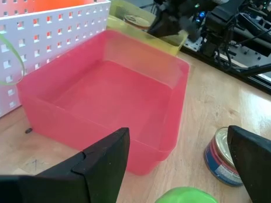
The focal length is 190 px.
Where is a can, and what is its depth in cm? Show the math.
Pixel: (224, 156)
Edges: (214, 136), (226, 184)
Span in pixels = √((226 − 214)² + (184 − 136)²) = 49 px
Actual span ≈ 7.2 cm
Depth = focal length × actual span ÷ span in pixels = 190 × 7.2 ÷ 49 = 27.9 cm
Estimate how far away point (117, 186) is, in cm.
8.6
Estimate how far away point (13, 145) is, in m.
0.216
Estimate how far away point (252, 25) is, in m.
1.000
